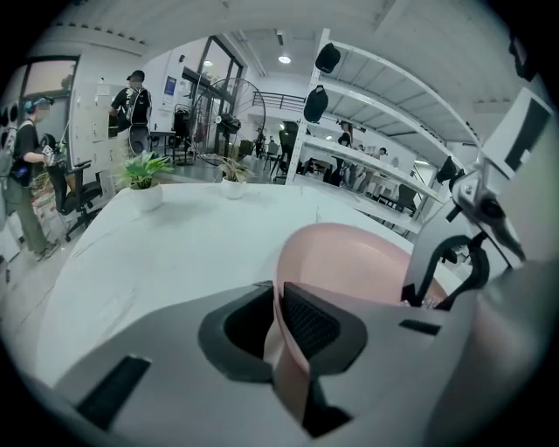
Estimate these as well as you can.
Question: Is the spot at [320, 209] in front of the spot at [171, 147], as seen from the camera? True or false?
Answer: true

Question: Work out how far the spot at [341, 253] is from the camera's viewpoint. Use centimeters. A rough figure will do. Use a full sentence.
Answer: From where the picture was taken, the spot at [341, 253] is about 19 centimeters away.

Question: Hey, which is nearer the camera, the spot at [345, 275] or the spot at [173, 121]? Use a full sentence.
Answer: Of the two, the spot at [345, 275] and the spot at [173, 121], the one nearest the camera is the spot at [345, 275].

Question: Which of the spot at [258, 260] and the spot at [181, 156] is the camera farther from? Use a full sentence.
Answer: Out of the spot at [258, 260] and the spot at [181, 156], the one further from the camera is the spot at [181, 156].

